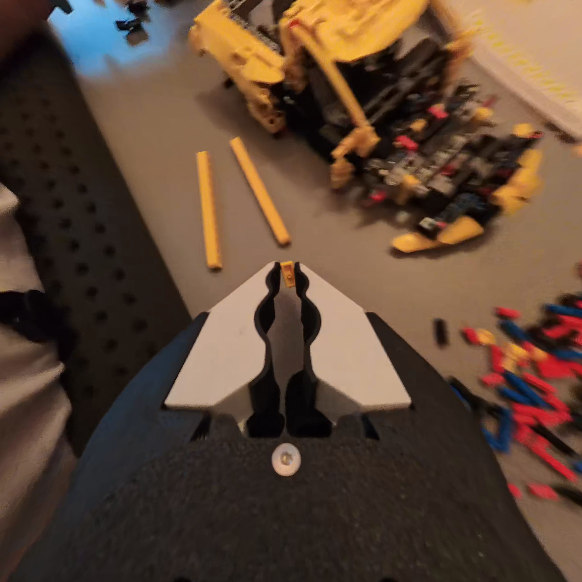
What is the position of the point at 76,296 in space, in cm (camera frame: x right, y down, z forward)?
(-15.8, 0.4, 17.9)

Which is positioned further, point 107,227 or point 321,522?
point 107,227

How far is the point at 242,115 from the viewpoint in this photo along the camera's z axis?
0.21 m

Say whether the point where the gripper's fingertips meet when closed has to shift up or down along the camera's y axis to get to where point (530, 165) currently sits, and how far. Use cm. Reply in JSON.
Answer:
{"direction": "up", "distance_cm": 6.5}

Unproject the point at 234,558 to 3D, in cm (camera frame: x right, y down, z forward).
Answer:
(-0.9, 4.2, 3.8)

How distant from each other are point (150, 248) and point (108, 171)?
8.5 centimetres

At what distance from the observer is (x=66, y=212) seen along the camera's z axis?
196mm

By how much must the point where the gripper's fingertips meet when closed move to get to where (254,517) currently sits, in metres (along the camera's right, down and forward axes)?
(-0.005, 0.054, -0.110)

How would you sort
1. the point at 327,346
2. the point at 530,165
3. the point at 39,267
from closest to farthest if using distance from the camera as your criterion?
1. the point at 327,346
2. the point at 530,165
3. the point at 39,267

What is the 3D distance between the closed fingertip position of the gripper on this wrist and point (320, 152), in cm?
10.7

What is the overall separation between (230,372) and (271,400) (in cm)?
10.6

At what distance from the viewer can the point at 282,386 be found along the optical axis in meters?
0.17

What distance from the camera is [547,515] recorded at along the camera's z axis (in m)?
0.13

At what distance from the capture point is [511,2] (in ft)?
0.63

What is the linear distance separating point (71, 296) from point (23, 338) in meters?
0.05

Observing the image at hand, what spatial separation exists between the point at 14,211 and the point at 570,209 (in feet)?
1.36

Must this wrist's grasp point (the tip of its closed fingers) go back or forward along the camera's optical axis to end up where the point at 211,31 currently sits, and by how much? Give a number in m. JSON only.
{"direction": "forward", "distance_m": 0.023}

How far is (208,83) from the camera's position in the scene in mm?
227

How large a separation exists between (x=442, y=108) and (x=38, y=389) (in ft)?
1.00

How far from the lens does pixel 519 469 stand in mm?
138

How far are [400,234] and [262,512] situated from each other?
0.18 m

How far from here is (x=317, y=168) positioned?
7.69 inches

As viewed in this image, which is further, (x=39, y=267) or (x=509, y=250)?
(x=39, y=267)

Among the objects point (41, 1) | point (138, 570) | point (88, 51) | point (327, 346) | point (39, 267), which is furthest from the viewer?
point (88, 51)

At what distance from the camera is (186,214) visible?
20.4 centimetres

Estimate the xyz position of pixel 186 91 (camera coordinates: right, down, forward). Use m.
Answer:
(-0.098, -0.187, 0.229)

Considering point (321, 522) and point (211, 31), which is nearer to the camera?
point (321, 522)
